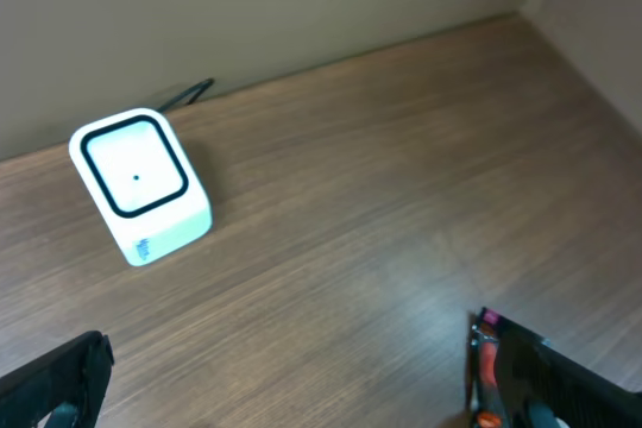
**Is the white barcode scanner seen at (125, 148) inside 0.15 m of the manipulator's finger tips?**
No

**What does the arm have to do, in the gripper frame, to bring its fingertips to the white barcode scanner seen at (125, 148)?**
0.161 m to the left / 0.026 m down / 0.268 m forward

